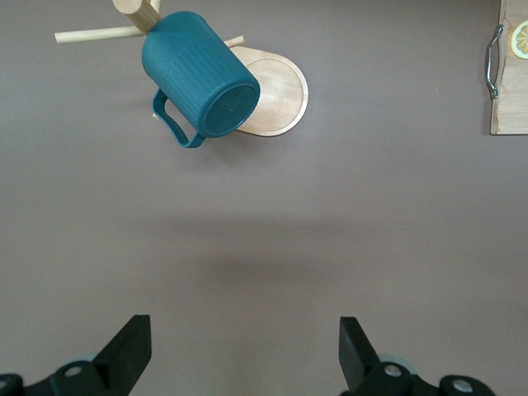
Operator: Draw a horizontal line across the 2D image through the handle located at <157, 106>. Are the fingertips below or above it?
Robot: Below
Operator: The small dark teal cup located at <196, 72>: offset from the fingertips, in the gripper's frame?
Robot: Left: 2.0 in / up: 6.5 in / forward: 5.2 in
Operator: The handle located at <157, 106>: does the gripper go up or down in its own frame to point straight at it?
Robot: Up
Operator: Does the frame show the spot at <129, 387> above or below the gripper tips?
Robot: Below
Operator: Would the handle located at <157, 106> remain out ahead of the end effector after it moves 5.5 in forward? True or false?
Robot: True
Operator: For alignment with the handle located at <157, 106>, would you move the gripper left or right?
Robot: Left
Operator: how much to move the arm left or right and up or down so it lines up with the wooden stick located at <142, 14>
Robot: Left: 3.8 in / up: 8.3 in
